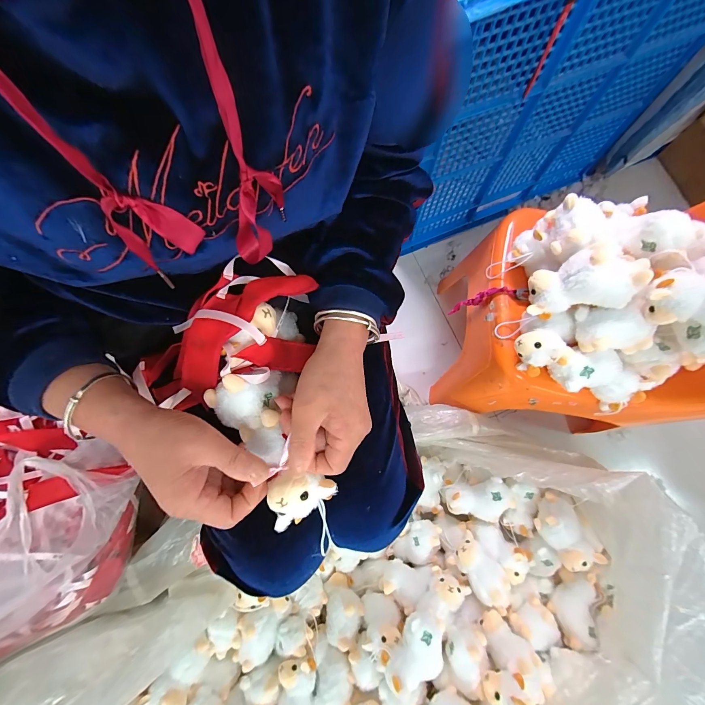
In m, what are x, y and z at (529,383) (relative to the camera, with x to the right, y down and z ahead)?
(0.271, 0.047, 0.483)

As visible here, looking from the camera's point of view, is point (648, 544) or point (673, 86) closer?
point (648, 544)

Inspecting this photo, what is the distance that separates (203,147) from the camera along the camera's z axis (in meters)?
0.196

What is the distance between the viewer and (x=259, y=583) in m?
0.298

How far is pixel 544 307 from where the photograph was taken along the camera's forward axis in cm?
43.3

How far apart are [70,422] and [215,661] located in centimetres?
55.5

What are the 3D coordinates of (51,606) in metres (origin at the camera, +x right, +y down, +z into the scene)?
(-0.418, 0.353, 0.438)

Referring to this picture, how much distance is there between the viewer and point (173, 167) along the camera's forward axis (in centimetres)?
19.7

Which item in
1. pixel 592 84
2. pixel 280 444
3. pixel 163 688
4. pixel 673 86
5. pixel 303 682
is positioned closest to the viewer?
pixel 280 444

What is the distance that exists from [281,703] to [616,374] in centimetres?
73.0

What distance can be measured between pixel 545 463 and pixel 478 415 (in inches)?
5.49

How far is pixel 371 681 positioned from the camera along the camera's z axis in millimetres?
521

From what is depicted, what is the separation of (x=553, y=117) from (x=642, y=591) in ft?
2.711

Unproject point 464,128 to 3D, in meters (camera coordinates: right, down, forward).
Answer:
(0.199, -0.400, 0.562)

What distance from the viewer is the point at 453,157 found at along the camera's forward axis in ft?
2.059

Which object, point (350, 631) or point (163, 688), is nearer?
point (163, 688)

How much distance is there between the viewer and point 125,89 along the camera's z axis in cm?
16.4

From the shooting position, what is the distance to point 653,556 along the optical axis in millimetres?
422

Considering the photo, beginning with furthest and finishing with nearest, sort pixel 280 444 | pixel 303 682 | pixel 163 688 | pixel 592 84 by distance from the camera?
pixel 592 84 > pixel 303 682 > pixel 163 688 > pixel 280 444

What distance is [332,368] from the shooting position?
0.915ft

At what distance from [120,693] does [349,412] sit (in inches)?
17.43

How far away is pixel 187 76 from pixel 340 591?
2.518 feet

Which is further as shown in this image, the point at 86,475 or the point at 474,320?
the point at 474,320
